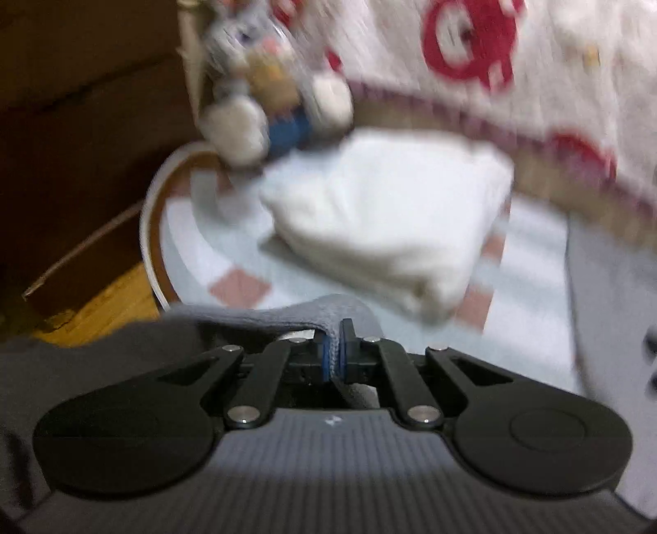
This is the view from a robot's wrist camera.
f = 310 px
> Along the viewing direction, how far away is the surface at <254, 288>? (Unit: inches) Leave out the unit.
14.1
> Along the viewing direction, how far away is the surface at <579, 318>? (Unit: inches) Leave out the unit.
12.7
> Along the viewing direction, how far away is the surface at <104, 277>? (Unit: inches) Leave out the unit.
13.2
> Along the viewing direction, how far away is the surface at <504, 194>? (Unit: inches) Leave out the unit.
18.5
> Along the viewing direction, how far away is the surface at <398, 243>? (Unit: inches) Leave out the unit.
12.6
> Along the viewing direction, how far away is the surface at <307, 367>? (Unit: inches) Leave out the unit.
3.7
